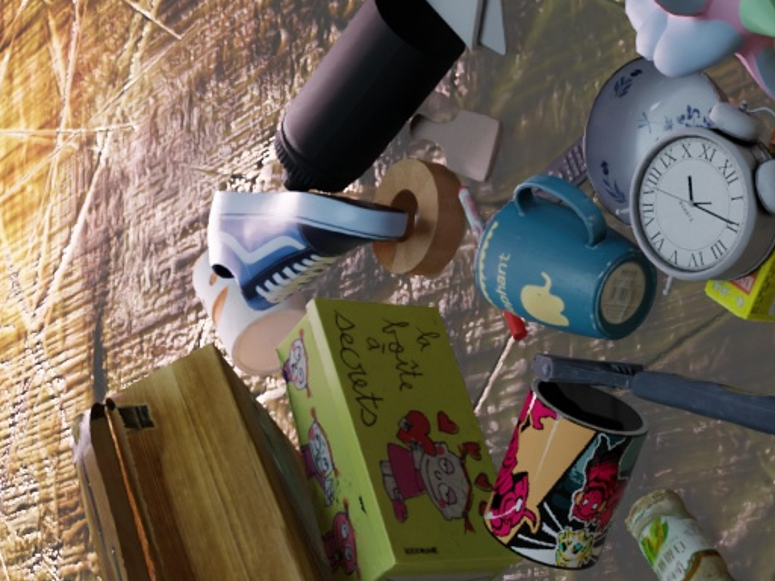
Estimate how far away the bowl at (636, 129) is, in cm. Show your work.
Endpoints: (706, 74), (597, 196)
Physical span ≈ 10.5 cm
Apparent span = sqrt((706 - 597)^2 + (196 - 74)^2) = 164 px
Focal length ≈ 1390 px
Depth = focal length * physical span / apparent span = 1390 * 10.5 / 164 = 89.0 cm
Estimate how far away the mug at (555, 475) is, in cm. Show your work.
Endpoints: (598, 388), (530, 561)
Physical span ≈ 12.4 cm
Apparent span = sqrt((598 - 530)^2 + (561 - 388)^2) = 186 px
Depth = focal length * physical span / apparent span = 1390 * 12.4 / 186 = 92.7 cm
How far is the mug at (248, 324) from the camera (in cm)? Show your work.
Endpoints: (192, 271), (299, 322)
Physical span ≈ 10.6 cm
Apparent span = sqrt((299 - 192)^2 + (322 - 271)^2) = 119 px
Depth = focal length * physical span / apparent span = 1390 * 10.6 / 119 = 123.8 cm
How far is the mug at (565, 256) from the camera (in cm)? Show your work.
Endpoints: (498, 210), (634, 331)
Physical span ≈ 12.1 cm
Apparent span = sqrt((634 - 498)^2 + (331 - 210)^2) = 182 px
Depth = focal length * physical span / apparent span = 1390 * 12.1 / 182 = 92.4 cm
